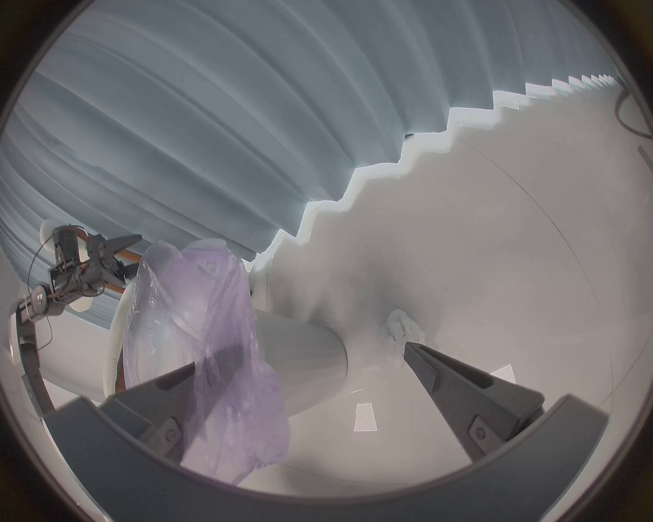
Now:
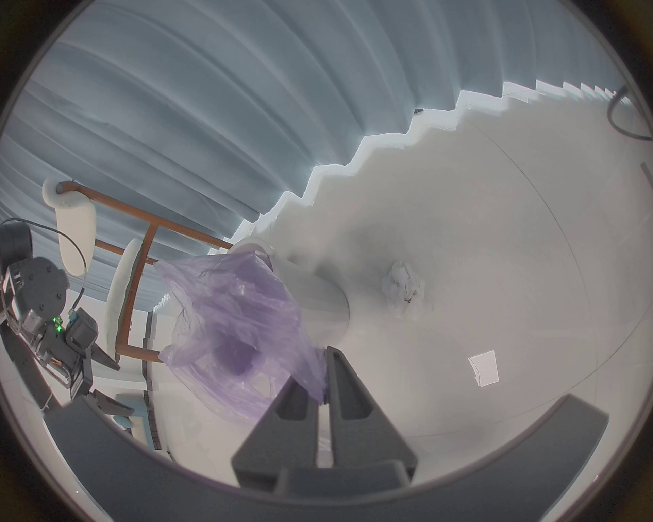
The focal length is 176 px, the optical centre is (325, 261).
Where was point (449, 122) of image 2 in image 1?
[442, 144]
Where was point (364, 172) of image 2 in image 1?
[357, 207]
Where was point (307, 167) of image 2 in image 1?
[300, 204]
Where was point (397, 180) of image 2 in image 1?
[391, 214]
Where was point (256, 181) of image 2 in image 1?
[249, 222]
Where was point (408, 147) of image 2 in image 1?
[402, 176]
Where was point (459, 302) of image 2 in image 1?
[465, 348]
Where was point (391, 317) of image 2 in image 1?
[392, 367]
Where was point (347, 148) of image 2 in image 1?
[337, 183]
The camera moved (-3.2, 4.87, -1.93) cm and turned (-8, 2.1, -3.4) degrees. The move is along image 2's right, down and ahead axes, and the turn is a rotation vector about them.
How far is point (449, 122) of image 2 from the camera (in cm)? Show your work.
Match in image 1: (442, 144)
Lens distortion: too large to triangulate
Depth by eye ~ 35.7 cm
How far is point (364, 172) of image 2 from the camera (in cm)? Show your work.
Match in image 1: (357, 207)
Lens distortion: too large to triangulate
Depth by eye ~ 48.7 cm
